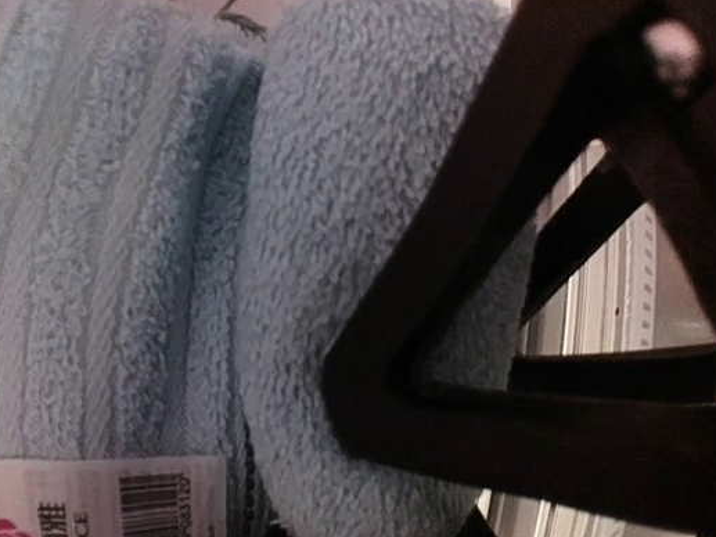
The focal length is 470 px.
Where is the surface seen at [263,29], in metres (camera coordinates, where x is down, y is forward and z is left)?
(-0.056, 0.100, 0.023)

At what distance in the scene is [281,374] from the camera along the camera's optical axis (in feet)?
0.257

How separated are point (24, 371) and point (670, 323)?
14.15 inches

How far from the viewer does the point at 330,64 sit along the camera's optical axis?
0.073 meters

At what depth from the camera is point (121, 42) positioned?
0.071 meters

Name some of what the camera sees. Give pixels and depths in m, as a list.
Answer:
- light blue towel [90,219]: 0.074 m

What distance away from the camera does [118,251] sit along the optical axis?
0.257 ft

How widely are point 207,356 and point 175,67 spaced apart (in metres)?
0.057

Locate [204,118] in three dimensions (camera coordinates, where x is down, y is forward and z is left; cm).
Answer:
(-2.9, 8.6, 3.0)

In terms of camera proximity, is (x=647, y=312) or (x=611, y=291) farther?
(x=647, y=312)

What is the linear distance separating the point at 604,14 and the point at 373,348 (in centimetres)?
5.1

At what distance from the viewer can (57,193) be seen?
69 mm

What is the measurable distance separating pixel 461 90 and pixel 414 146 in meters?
0.012

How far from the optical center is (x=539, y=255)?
3.27 inches

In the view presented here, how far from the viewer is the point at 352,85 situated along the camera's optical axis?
0.072 metres

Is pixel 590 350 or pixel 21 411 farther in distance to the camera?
pixel 590 350

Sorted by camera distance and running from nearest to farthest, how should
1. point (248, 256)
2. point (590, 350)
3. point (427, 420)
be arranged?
point (427, 420) < point (248, 256) < point (590, 350)

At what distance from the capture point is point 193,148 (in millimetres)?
86
